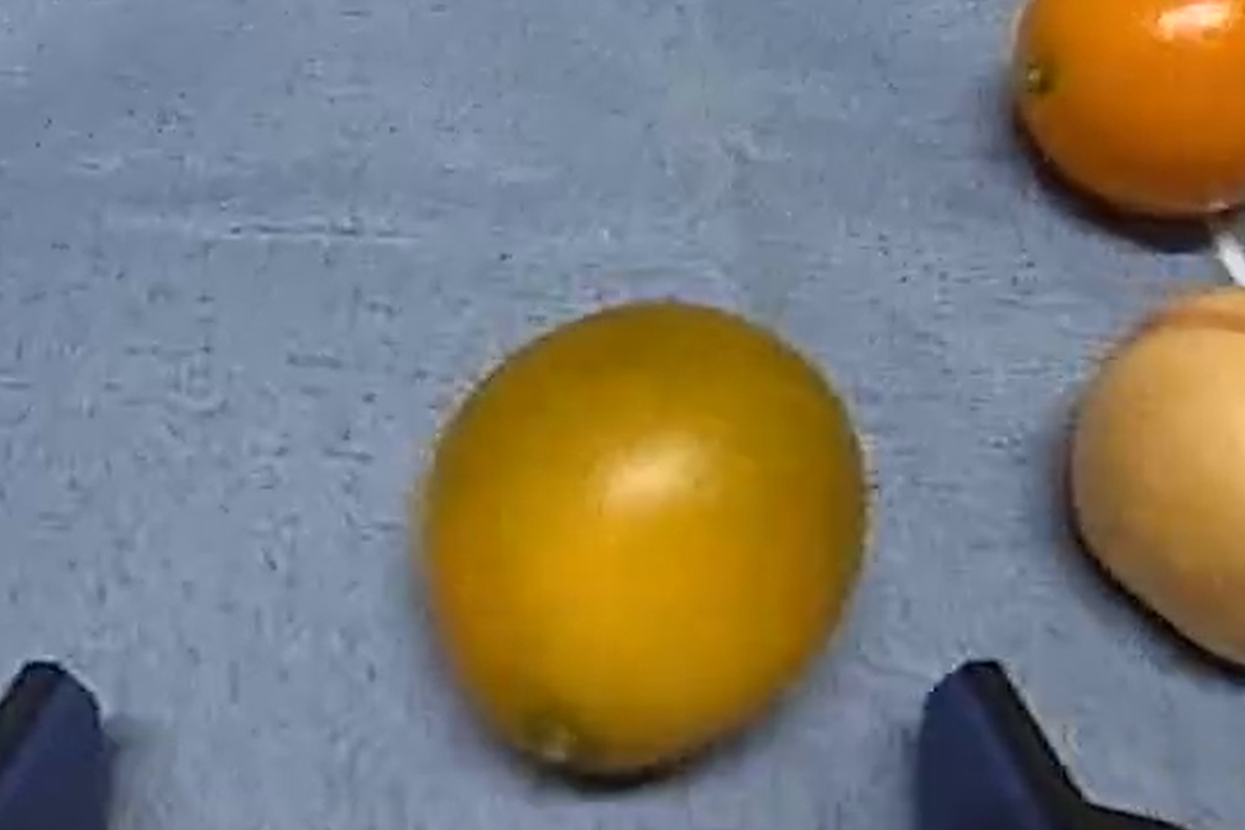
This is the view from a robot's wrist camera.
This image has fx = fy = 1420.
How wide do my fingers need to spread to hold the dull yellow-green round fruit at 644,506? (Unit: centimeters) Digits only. 3.8
